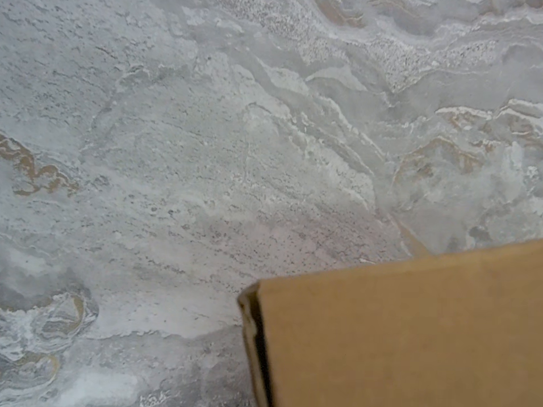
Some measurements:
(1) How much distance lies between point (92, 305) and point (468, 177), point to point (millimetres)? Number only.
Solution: 227
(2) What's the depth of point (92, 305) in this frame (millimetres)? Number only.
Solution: 180
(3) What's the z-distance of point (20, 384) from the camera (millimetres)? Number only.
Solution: 166
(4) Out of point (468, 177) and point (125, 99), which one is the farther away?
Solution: point (468, 177)
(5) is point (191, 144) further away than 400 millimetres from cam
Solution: Nope.
